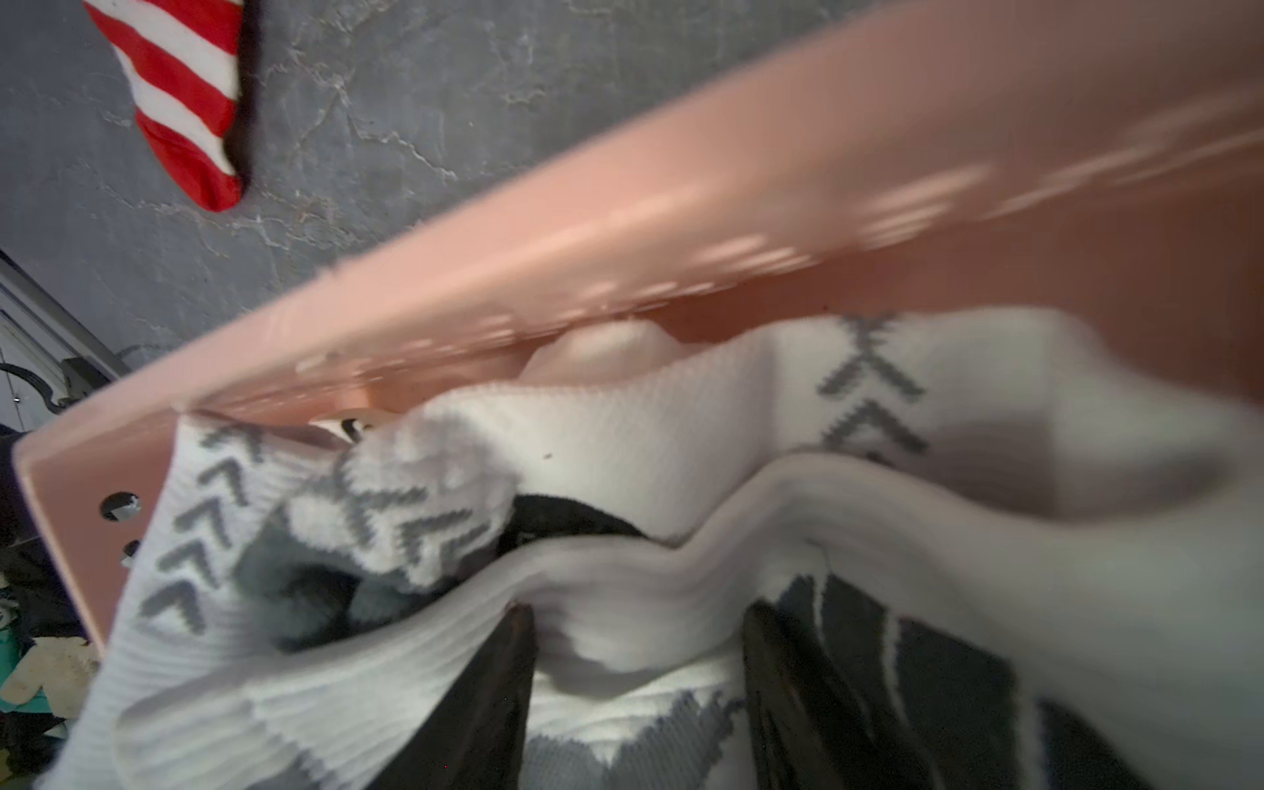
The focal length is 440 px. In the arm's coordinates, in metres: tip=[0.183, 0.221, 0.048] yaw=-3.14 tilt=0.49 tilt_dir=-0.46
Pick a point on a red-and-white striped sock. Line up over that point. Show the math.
Red-and-white striped sock: at (173, 39)
Going straight down, the gripper lands at: (637, 636)
Offset right in the image ~ -0.198 m
Offset up in the image ~ 0.145 m
Image right, in the arm's axes = (cos(yaw), sin(yaw)) = (cos(-3.14), sin(-3.14)) = (-1.000, -0.002)
Image up, in the arm's axes = (-sin(yaw), cos(yaw)) = (0.002, -1.000)
Move = offset right * image right + offset up * image up = -0.198 * (-1.000, -0.002) + 0.145 * (0.002, -1.000) = (0.198, -0.145) m
New position = tip + move = (0.183, 0.221) + (0.198, -0.145) = (0.381, 0.076) m
Length of the move = sqrt(0.198**2 + (-0.145)**2) = 0.245 m
Lined up to begin with (within 0.02 m)? 0.245 >= 0.02, so no
